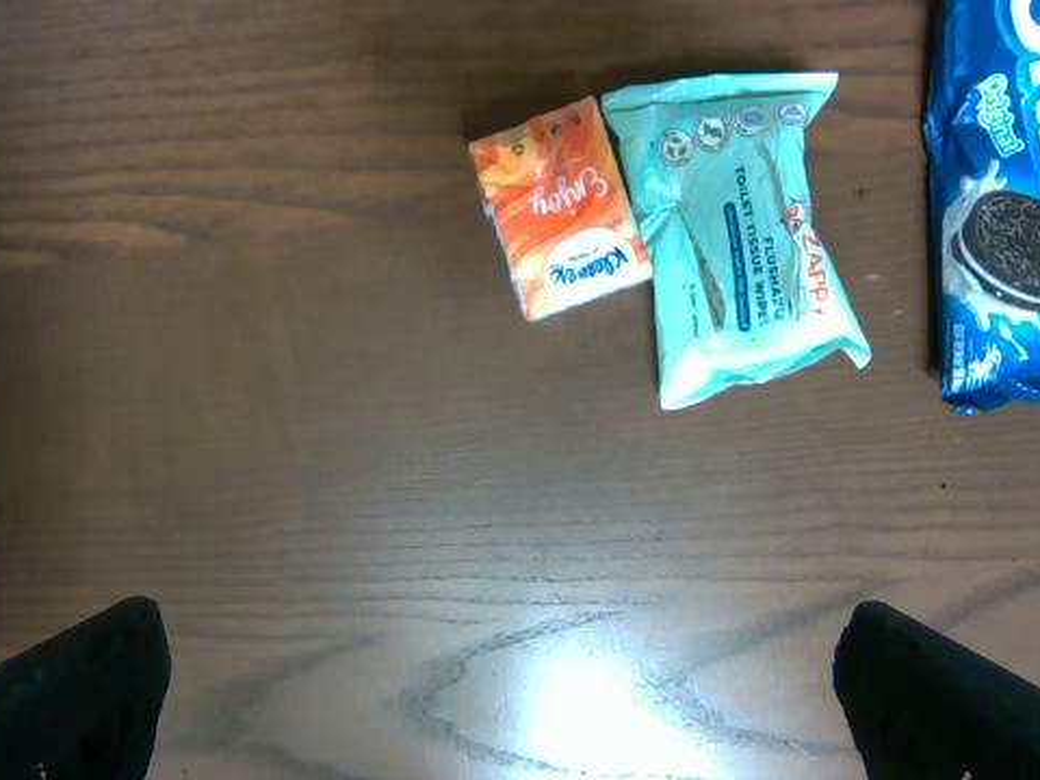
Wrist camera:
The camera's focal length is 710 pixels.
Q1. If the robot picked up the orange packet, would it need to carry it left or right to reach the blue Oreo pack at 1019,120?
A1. right

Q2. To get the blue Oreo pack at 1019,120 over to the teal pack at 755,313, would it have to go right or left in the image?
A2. left

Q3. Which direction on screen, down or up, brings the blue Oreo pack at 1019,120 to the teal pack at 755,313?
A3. down

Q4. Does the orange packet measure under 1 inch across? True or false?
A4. False.

